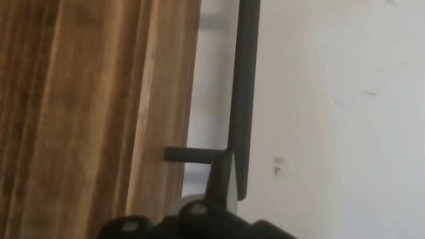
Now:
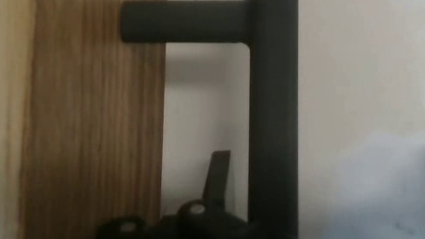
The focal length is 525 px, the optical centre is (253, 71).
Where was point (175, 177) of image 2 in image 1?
[220, 75]
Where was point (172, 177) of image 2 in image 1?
[218, 75]
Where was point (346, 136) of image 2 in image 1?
[310, 58]
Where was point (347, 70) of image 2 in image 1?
[313, 25]
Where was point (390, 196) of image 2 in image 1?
[330, 87]
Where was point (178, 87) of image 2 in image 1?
[224, 31]
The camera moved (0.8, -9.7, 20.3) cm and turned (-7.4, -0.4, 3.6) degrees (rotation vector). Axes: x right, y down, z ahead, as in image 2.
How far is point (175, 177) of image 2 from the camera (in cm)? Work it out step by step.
In image 1: (220, 75)
Lens distortion: small
With the camera's turn undone = (220, 75) rotated by (7.4, 0.4, -3.6) degrees = (222, 9)
Shift in y = 9 - 177 = -168 px
Pixels from centre = 9 - 71 = -62 px
Depth = (focal length · move down - pixels from centre · move ahead) / shift = (525 · (-9.7) - (-62) · 20.3) / (-168) = (-5092.5 - (-1258.6)) / (-168) = -3833.9 / (-168) = 22.8 cm
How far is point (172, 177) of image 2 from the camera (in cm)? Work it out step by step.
In image 1: (218, 75)
Lens distortion: small
With the camera's turn undone = (218, 75) rotated by (7.4, 0.4, -3.6) degrees = (220, 9)
Shift in y = 9 - 177 = -168 px
Pixels from centre = 9 - 71 = -62 px
Depth = (focal length · move down - pixels from centre · move ahead) / shift = (525 · (-9.7) - (-62) · 20.3) / (-168) = (-5092.5 - (-1258.6)) / (-168) = -3833.9 / (-168) = 22.8 cm
